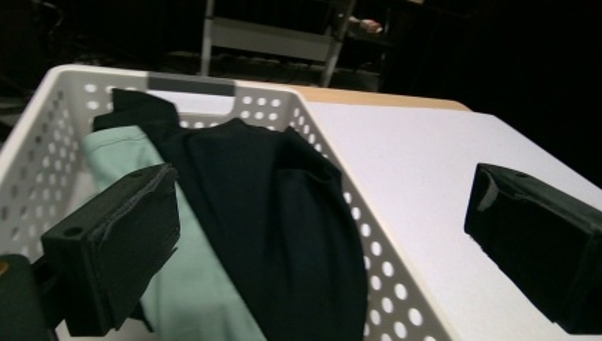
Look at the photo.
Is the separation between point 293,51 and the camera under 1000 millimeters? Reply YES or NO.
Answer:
NO
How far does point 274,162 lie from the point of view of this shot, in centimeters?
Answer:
21.2 centimeters
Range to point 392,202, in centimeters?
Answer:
35.2 centimeters
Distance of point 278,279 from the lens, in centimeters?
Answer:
16.4 centimeters
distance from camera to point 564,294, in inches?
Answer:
2.5 inches
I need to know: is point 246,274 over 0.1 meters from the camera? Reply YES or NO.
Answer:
YES
